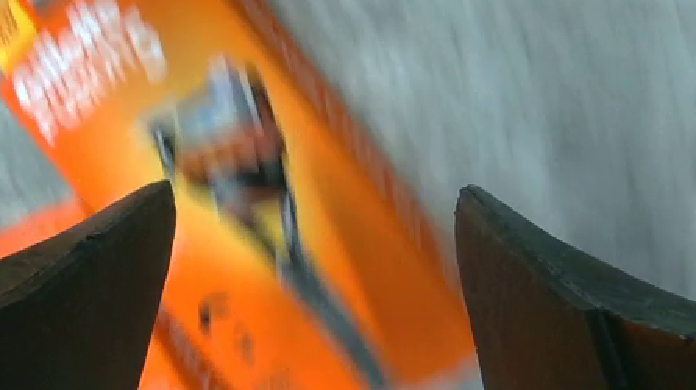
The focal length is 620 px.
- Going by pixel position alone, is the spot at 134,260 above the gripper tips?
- No.
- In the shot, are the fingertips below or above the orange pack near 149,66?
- Below.
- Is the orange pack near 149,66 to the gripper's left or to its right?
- Left.
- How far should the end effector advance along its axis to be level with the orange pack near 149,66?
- 63 millimetres.
